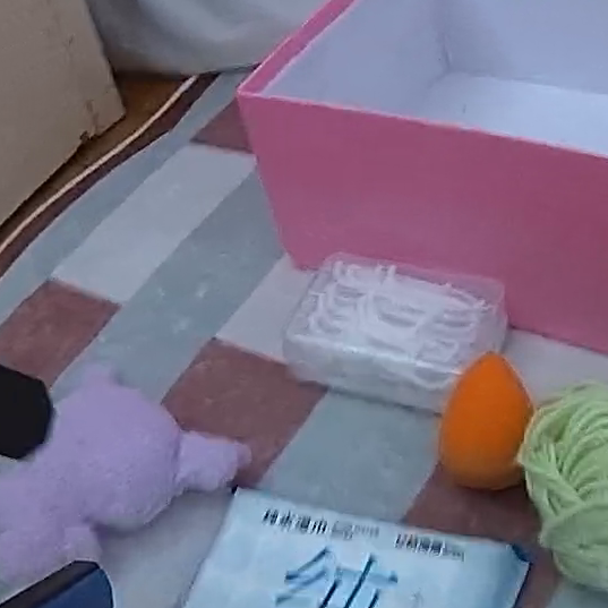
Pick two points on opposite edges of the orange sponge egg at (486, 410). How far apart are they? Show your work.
Physical size ≈ 5.3 cm
Edges: (473, 488), (497, 353)
Size in pixels = √((497 − 473)² + (488 − 353)²) = 137 px
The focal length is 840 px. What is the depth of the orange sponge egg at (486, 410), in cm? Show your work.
Distance = focal length × physical size / size in pixels = 840 × 5.3 / 137 = 32.5 cm
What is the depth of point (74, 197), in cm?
51.8
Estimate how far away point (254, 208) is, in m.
0.477
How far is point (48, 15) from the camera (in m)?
0.486
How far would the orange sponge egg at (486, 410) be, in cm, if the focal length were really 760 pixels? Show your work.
Distance = focal length × physical size / size in pixels = 760 × 5.3 / 137 = 29.4 cm
